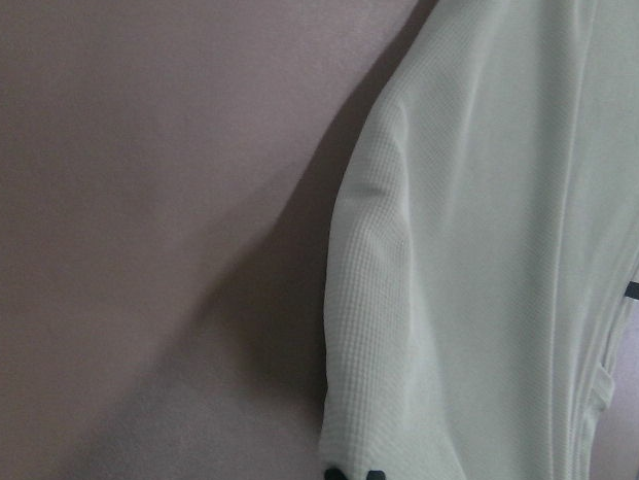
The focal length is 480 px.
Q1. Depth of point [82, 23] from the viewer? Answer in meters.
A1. I'd estimate 0.174 meters.

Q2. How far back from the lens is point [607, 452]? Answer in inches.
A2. Around 17.3 inches.

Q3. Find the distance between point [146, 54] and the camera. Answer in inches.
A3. The camera is 7.3 inches from point [146, 54].

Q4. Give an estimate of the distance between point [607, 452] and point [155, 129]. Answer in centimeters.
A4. Best guess: 48.0 centimeters.

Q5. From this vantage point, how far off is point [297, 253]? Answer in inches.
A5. Looks like 9.2 inches.

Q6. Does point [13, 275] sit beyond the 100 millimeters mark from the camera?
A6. yep

